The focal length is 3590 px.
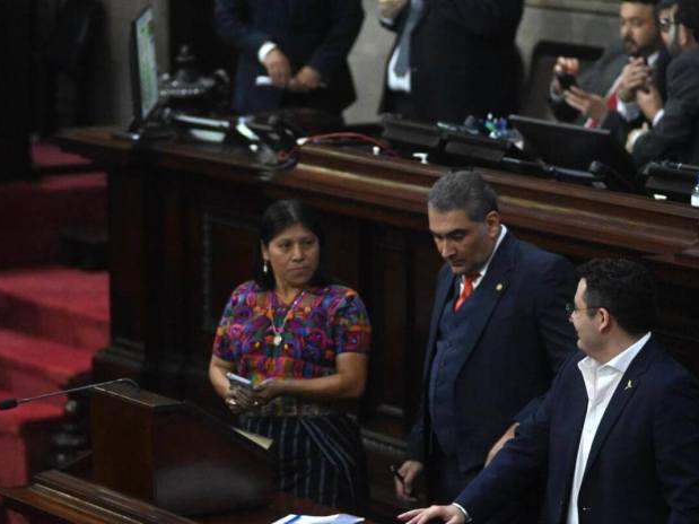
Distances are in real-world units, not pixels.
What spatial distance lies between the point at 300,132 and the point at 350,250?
45.0 inches

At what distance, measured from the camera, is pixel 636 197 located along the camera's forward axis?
990 cm

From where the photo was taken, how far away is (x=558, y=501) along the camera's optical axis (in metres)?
8.23

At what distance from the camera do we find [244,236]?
13030 millimetres

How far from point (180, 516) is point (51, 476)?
686 millimetres

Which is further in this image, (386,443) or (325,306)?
(386,443)

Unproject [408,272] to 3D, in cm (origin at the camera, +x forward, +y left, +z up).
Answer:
(1151, -19, -3)

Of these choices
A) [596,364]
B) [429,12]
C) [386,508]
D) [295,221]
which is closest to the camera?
[596,364]

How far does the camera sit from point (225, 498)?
27.5 ft

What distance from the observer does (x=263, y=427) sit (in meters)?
9.92

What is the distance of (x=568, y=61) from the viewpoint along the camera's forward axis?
13.0 meters

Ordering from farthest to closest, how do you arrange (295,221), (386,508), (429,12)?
(429,12)
(386,508)
(295,221)

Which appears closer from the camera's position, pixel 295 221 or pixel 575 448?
pixel 575 448

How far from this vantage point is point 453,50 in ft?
45.2

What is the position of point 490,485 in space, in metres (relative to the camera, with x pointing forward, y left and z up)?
(8.42, -0.33, -0.52)

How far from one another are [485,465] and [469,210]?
28.0 inches

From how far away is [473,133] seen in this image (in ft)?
36.7

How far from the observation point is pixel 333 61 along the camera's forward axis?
14.7 metres

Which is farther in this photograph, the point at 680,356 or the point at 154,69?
the point at 154,69

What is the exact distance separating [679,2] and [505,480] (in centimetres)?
318

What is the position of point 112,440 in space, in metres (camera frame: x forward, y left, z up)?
(8.47, 0.56, -0.42)

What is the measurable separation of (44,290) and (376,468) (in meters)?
4.74

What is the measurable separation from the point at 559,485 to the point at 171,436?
898mm
